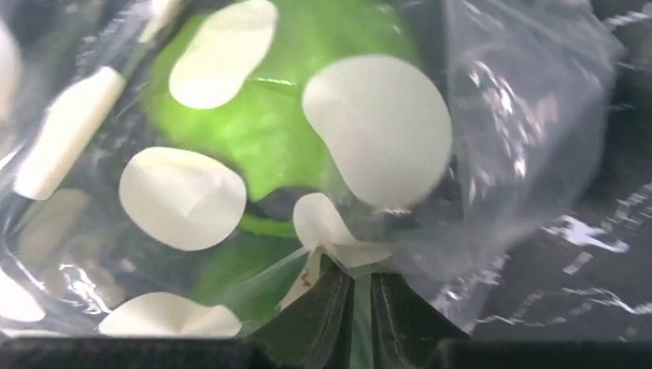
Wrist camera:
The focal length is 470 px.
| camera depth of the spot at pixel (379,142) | 13.7 cm |
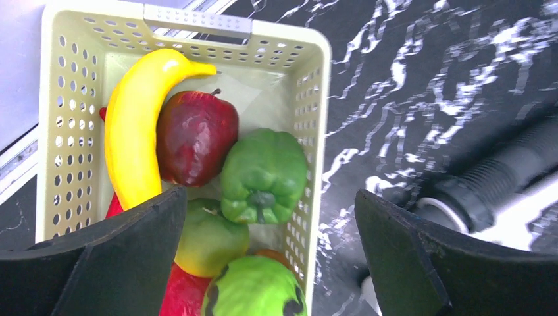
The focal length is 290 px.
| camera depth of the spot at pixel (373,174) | 33.5 cm |
